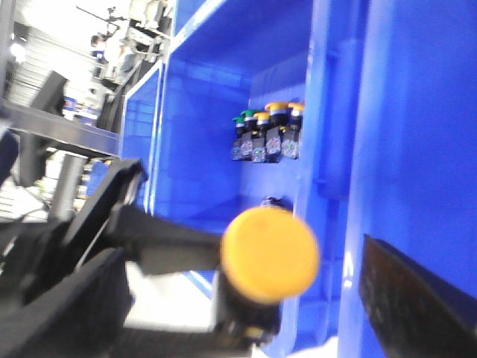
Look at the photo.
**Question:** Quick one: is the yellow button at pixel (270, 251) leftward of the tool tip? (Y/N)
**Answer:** N

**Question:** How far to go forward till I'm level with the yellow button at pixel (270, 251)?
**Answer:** The forward distance from the fingertips along the approach axis to the yellow button at pixel (270, 251) is 0.021 metres.

